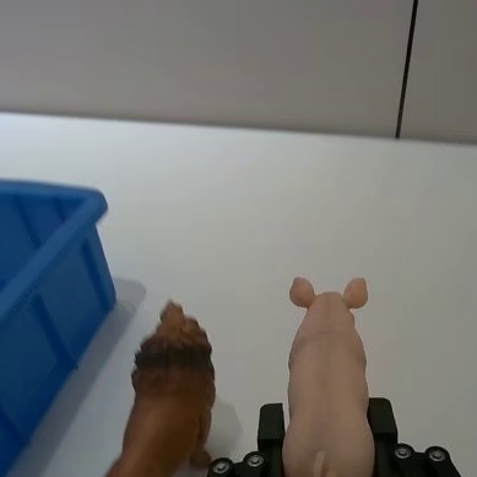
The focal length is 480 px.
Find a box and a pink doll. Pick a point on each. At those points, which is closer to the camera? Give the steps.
Box: at (9, 204), depth ≈ 27.1 cm
Pink doll: at (326, 363), depth ≈ 16.6 cm
Compare the depths: 16.6 < 27.1
Closer: pink doll
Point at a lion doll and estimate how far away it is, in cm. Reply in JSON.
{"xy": [167, 416], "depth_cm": 18.6}
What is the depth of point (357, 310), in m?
0.306
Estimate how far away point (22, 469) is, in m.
0.221
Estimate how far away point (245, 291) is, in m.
0.318
